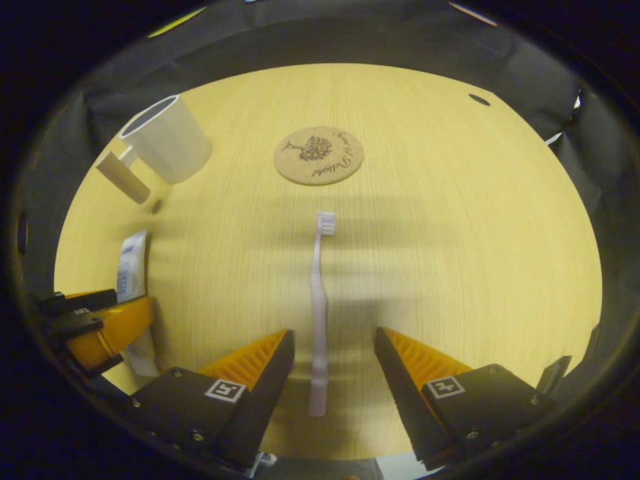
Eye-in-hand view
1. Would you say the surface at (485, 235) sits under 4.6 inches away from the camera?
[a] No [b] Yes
a
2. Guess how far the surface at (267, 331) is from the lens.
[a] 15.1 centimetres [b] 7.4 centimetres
a
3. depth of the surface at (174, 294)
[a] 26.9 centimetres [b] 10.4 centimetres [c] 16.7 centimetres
c
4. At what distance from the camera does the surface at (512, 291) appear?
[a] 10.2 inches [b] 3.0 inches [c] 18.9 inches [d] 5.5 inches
d
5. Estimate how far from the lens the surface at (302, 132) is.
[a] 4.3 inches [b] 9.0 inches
b
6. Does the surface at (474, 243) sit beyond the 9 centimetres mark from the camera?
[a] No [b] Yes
b
